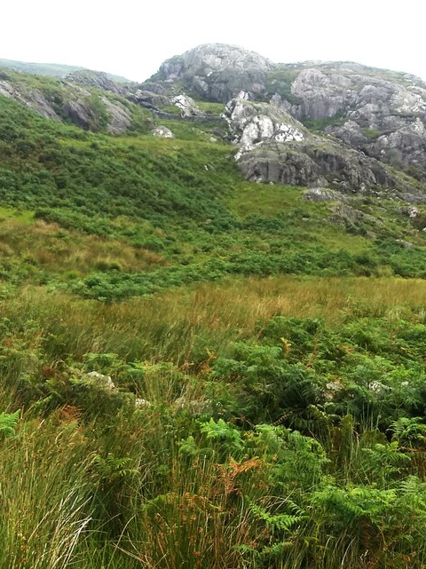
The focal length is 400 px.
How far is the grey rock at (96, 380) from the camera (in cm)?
414.5
